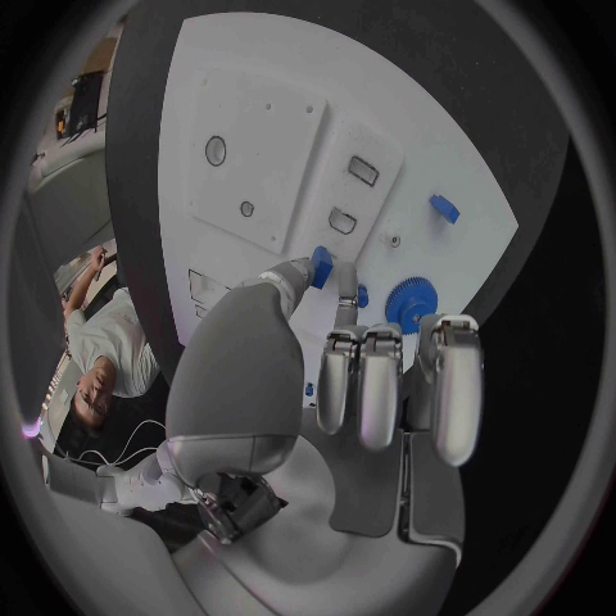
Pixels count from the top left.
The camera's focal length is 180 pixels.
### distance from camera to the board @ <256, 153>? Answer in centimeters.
11.4

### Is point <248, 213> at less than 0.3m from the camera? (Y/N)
Y.

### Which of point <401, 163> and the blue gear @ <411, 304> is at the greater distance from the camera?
blue gear @ <411, 304>

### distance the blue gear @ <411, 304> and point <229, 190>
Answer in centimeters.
19.3

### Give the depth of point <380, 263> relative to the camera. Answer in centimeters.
16.0

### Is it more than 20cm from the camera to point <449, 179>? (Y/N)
N.

